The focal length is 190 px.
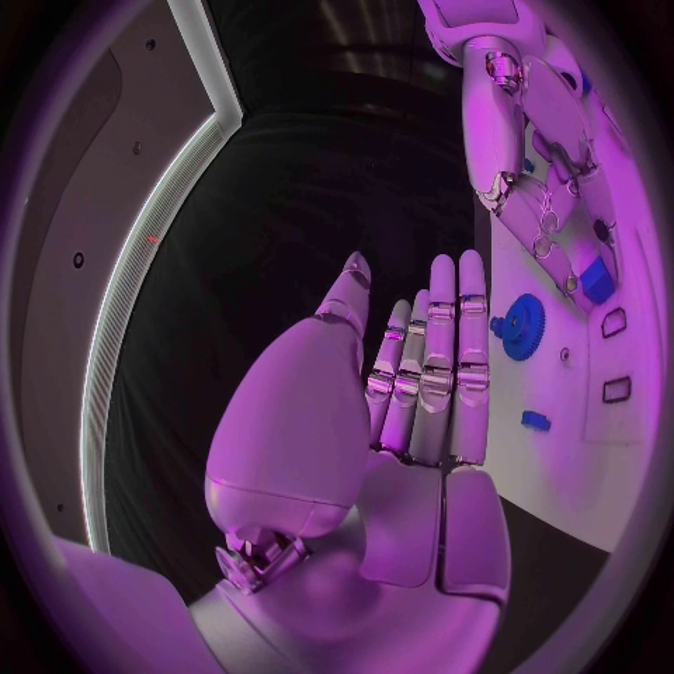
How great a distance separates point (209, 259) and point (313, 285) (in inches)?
22.23

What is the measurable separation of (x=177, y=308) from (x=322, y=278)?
740 millimetres

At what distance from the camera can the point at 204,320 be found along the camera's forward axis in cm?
68.7

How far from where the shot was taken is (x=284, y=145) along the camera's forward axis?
35.27 inches

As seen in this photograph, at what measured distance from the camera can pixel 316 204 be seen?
2.454ft

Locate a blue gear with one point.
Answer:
[521,327]

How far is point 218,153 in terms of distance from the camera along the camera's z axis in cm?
102.6

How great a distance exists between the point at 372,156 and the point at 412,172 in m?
0.208

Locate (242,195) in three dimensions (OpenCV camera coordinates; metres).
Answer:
(-0.526, -0.605, 0.831)

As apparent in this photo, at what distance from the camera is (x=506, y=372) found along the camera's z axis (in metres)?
0.180

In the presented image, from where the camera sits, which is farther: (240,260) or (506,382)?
(240,260)

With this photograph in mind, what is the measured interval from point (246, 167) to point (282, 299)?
2.729 ft

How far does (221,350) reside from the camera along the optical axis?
649 millimetres

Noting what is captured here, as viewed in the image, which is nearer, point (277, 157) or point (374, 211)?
point (374, 211)

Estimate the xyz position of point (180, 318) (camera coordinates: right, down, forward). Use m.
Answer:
(-0.759, -0.072, 0.710)

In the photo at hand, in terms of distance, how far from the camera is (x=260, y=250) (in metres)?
0.726

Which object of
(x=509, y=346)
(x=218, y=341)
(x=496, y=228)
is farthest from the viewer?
(x=218, y=341)

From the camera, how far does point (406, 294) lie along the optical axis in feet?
2.050

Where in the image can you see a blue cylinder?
(596, 275)
